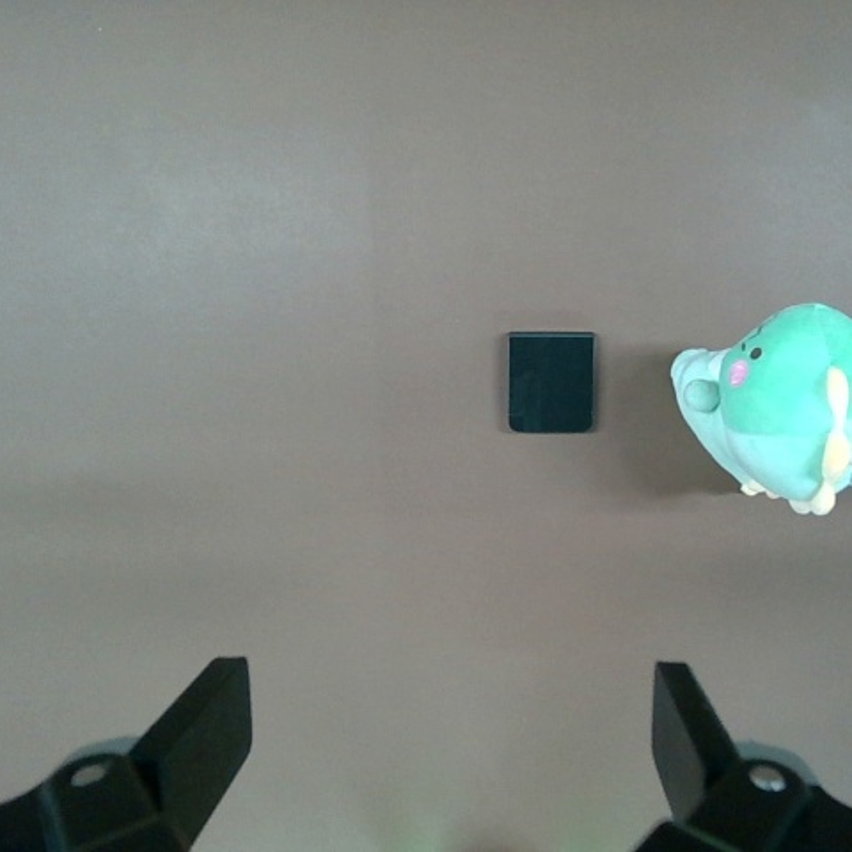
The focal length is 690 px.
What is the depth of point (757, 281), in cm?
57.0
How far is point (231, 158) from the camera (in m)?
0.565
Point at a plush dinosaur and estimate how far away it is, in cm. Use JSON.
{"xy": [792, 407], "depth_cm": 41.0}
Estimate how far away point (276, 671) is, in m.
0.644
